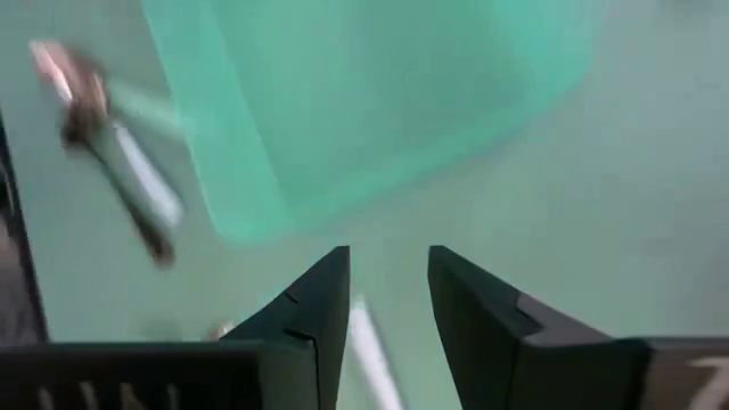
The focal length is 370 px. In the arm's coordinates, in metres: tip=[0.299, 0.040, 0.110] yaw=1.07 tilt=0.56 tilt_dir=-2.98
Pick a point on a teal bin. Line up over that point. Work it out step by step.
Teal bin: at (376, 103)
Going straight down, the gripper lands at: (453, 251)
Gap right in the picture ≈ -0.045 m
Gap up in the picture ≈ 0.092 m
Picture right, in the arm's axes = (cos(yaw), sin(yaw)) = (cos(1.07), sin(1.07)) = (0.480, 0.877)
Picture up, in the arm's axes = (-sin(yaw), cos(yaw)) = (-0.877, 0.480)
Move = gap right * picture right + gap up * picture up = -0.045 * (0.480, 0.877) + 0.092 * (-0.877, 0.480) = (-0.102, 0.005) m
New position = tip + move = (0.299, 0.040) + (-0.102, 0.005) = (0.197, 0.045) m
Length of the move = sqrt((-0.102)^2 + 0.005^2) = 0.102 m
Lined up before the move (within 0.02 m)? 0.102 >= 0.02, so no
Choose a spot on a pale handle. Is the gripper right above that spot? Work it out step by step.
Pale handle: at (370, 341)
Going straight down, the gripper lands at: (453, 251)
Gap right in the picture ≈ -0.050 m
Gap up in the picture ≈ -0.056 m
Picture right, in the arm's axes = (cos(yaw), sin(yaw)) = (cos(1.07), sin(1.07)) = (0.480, 0.877)
Picture up, in the arm's axes = (-sin(yaw), cos(yaw)) = (-0.877, 0.480)
Move = gap right * picture right + gap up * picture up = -0.050 * (0.480, 0.877) + (-0.056) * (-0.877, 0.480) = (0.025, -0.071) m
New position = tip + move = (0.299, 0.040) + (0.025, -0.071) = (0.324, -0.031) m
Length of the move = sqrt(0.025^2 + (-0.071)^2) = 0.075 m
Lined up (within 0.02 m)? 0.075 >= 0.02, so no
